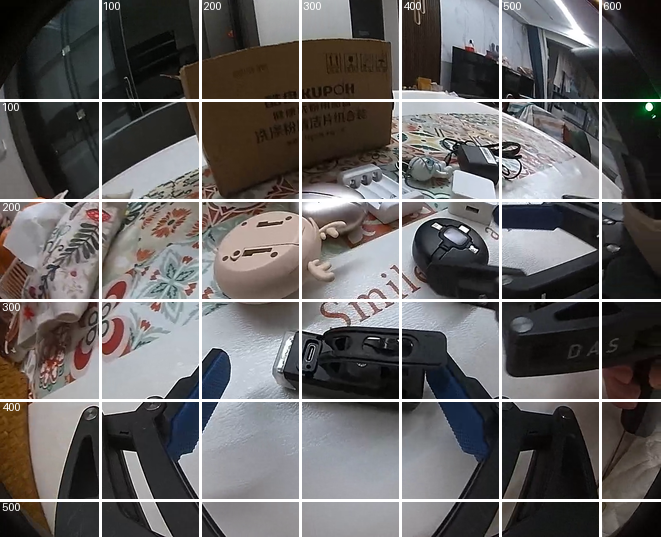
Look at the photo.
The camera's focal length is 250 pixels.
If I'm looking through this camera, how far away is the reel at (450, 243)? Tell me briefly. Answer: The depth is 14.3 cm.
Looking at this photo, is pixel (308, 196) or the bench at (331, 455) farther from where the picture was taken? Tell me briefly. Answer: Pixel (308, 196) is the more distant one.
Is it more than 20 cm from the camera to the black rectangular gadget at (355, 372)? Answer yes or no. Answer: No
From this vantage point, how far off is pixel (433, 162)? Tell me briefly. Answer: Close to 22.5 cm.
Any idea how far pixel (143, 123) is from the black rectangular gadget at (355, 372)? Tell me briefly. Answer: I get 79.1 cm.
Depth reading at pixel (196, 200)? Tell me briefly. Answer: Looks like 25.8 cm.
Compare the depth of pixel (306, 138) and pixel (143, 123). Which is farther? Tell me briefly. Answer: That's pixel (143, 123).
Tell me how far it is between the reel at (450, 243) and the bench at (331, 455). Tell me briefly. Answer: Somewhere around 13.6 cm.
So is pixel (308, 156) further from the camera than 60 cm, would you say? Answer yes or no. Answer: No
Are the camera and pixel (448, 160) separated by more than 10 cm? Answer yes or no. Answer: Yes
